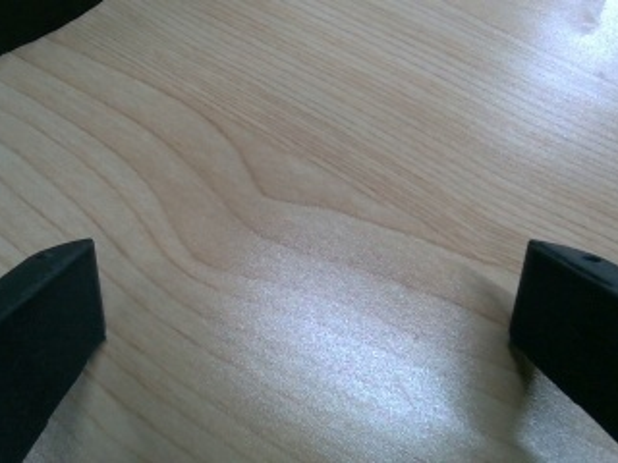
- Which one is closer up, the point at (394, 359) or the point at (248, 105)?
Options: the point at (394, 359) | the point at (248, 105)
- the point at (394, 359)
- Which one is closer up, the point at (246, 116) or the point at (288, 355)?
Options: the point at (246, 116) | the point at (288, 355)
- the point at (288, 355)
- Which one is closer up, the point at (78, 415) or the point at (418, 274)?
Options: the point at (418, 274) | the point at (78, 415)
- the point at (78, 415)
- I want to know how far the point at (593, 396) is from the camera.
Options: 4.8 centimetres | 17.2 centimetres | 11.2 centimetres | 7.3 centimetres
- 7.3 centimetres
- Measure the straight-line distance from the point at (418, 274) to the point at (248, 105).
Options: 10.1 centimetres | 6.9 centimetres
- 6.9 centimetres
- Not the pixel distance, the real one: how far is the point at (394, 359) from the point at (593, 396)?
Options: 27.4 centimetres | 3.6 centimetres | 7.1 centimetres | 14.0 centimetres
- 3.6 centimetres
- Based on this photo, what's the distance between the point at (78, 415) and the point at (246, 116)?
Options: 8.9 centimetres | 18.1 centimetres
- 8.9 centimetres
